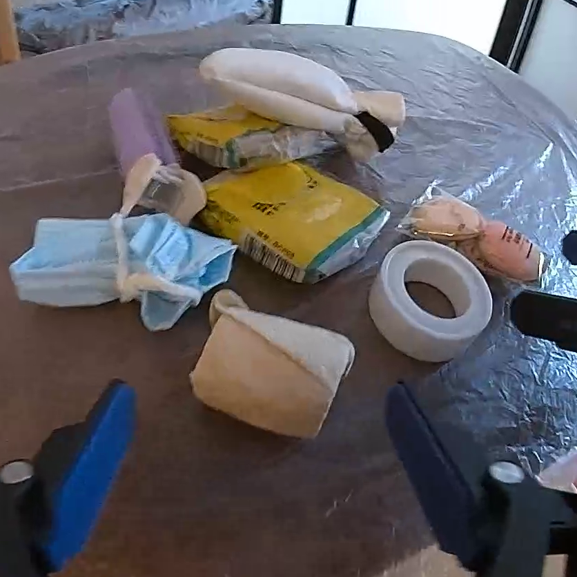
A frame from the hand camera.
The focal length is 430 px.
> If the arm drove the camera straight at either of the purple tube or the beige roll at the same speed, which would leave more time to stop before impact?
the purple tube
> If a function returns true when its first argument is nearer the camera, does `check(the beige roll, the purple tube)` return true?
yes
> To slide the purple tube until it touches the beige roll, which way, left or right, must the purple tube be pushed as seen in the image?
right
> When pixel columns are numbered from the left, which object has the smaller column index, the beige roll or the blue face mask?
the blue face mask
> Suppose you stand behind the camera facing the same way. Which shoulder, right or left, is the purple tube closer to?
left
